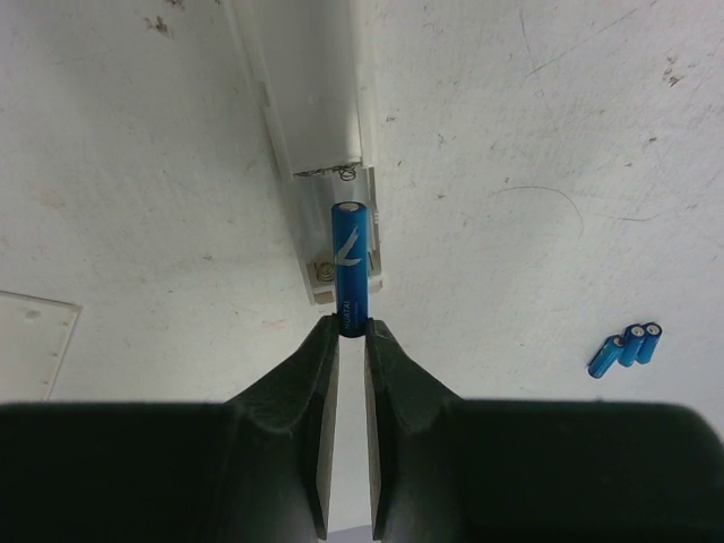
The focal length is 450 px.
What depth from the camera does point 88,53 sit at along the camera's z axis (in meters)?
0.11

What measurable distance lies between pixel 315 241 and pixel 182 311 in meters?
0.08

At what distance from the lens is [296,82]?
0.10m

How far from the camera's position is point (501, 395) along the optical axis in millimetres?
327

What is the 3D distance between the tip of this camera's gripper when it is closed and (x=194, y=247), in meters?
0.06

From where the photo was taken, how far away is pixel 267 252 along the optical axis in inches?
6.66

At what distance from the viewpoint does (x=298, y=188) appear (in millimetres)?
121

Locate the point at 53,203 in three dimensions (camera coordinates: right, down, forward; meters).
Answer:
(-0.094, -0.021, 0.135)

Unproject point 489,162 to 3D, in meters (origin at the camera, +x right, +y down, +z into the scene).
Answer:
(0.045, -0.037, 0.155)

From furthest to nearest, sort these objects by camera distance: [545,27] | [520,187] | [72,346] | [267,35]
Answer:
[72,346]
[520,187]
[545,27]
[267,35]

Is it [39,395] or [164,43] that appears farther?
[39,395]

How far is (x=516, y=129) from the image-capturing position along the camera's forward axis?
0.479 ft

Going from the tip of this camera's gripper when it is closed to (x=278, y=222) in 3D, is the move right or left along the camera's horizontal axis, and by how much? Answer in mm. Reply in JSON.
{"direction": "left", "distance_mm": 26}

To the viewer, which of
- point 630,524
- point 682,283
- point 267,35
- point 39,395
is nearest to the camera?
point 630,524

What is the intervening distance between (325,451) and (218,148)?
91mm

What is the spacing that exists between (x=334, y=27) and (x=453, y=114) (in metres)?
0.06

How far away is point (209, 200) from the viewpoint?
14.6 cm

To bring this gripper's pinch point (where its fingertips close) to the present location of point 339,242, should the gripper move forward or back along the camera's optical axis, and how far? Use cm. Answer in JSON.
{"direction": "back", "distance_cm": 2.2}

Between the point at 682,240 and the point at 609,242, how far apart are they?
0.04m

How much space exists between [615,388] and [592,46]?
31.9cm

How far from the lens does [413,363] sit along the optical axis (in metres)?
0.10

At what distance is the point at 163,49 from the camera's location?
0.355ft

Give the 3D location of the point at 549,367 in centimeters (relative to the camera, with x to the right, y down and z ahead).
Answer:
(13.0, 6.6, 30.4)

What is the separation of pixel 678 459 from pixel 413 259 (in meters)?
0.16

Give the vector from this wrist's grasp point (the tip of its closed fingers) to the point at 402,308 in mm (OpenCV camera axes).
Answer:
(23, 0, 65)

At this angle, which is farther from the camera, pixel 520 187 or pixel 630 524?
pixel 520 187

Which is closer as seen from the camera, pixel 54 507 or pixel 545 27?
pixel 54 507
